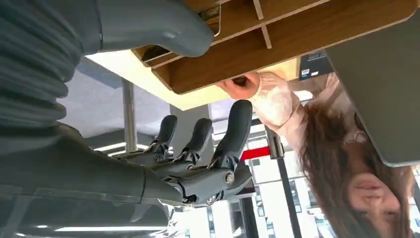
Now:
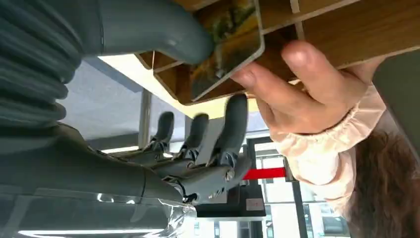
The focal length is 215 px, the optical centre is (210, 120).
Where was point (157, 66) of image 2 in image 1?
[155, 63]
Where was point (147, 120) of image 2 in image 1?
[132, 116]
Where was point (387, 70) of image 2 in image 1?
[338, 51]
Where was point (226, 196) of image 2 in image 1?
hidden
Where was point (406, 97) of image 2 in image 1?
[351, 72]
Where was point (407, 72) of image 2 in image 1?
[352, 52]
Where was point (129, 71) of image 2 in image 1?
[117, 68]
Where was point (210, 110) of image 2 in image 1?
[195, 98]
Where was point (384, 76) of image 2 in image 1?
[336, 57]
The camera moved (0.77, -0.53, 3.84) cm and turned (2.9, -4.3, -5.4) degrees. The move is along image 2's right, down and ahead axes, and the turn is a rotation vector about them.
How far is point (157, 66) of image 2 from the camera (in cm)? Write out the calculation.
Same point in image 1: (155, 63)
Lens distortion: small
With the camera's turn undone = (155, 63) rotated by (-2.9, 4.3, 5.4) degrees = (177, 71)
Shift in x = 177 - 157 = 20 px
Pixels from centre = 177 - 210 = -33 px
Depth = (focal length × move right - pixels from centre × move ahead) / shift = (215 × 0.77 - (-33) × 3.84) / 20 = (165.55 - (-126.72)) / 20 = 292.27 / 20 = 14.6 cm
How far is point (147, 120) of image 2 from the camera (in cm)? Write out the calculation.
Same point in image 1: (132, 116)
Lens distortion: small
With the camera's turn undone = (132, 116) rotated by (-2.9, 4.3, 5.4) degrees = (150, 120)
Shift in x = 150 - 147 = 3 px, too small to triangulate
Depth by eye ≈ 145.5 cm
